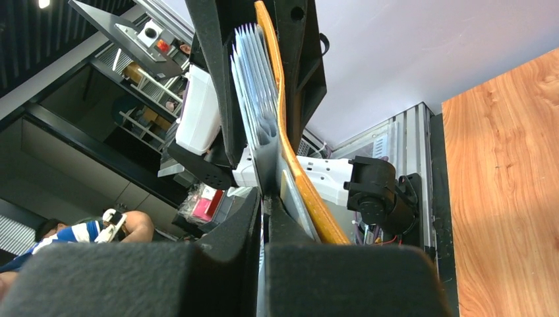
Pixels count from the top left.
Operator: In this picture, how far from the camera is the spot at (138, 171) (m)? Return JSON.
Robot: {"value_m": 4.006}
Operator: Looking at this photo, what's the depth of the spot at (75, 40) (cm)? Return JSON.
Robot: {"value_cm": 376.5}
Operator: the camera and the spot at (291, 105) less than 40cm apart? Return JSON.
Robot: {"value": true}
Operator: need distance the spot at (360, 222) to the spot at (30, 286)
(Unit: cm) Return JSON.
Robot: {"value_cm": 59.5}
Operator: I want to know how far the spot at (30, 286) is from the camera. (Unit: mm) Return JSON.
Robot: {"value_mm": 31}
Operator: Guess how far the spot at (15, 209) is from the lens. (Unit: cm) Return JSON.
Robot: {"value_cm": 308.7}
